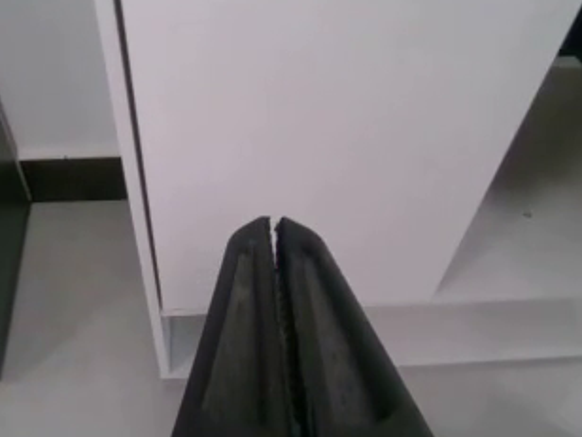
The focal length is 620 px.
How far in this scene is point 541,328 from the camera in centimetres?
70.5

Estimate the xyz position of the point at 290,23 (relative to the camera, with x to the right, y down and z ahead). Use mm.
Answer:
(-2, -104, 340)

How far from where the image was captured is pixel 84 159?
0.746 metres

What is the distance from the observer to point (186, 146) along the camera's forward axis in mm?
393

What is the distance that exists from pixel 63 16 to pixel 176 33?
13.33 inches

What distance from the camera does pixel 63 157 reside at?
2.426 feet

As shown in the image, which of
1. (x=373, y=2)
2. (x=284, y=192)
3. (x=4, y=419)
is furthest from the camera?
(x=4, y=419)

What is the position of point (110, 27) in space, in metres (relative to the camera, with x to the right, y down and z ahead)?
(-0.095, -0.100, 0.322)

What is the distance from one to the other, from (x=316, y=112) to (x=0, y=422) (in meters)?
0.463

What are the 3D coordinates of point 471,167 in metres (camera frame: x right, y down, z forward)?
(0.125, -0.035, 0.450)

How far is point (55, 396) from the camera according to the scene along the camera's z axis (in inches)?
24.31

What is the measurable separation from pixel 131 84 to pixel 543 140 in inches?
20.28

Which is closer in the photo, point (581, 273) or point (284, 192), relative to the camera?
point (284, 192)

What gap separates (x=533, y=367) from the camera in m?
0.710

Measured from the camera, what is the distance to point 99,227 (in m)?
0.762

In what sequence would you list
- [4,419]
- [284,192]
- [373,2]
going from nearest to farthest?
[373,2]
[284,192]
[4,419]

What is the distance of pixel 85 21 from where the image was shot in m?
0.618

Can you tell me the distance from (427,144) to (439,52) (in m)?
0.072

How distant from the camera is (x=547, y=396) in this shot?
0.687 m

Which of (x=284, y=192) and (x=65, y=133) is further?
(x=65, y=133)

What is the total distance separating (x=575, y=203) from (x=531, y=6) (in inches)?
14.03

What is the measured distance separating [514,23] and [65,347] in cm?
53.5

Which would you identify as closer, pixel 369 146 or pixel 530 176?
pixel 369 146
